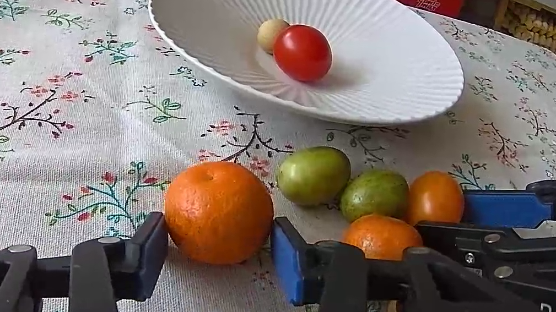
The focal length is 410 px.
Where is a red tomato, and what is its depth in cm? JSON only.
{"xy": [302, 54], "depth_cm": 24.3}
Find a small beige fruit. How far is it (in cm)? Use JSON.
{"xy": [272, 27], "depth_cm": 26.7}
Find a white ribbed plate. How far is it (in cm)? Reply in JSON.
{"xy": [394, 72], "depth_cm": 25.8}
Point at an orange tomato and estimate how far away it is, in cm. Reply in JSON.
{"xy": [434, 193], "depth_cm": 17.3}
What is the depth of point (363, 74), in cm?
26.8
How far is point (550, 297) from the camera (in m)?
0.08
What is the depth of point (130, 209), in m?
0.17
